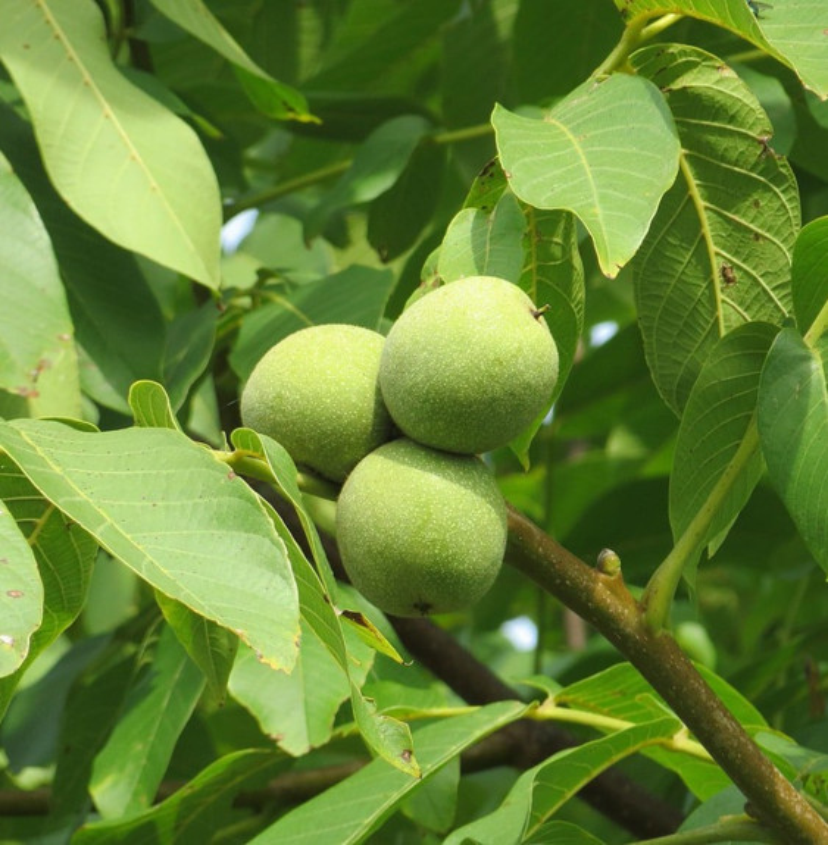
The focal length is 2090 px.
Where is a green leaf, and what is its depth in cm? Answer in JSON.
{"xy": [714, 221], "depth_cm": 60.8}
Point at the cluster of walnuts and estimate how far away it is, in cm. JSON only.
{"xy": [412, 432], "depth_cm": 53.6}
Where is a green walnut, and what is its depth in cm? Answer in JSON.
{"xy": [468, 366], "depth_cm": 52.7}
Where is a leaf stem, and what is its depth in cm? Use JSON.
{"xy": [694, 537], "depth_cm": 55.6}
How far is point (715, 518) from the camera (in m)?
0.574
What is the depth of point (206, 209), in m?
0.680
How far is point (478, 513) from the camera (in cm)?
52.4
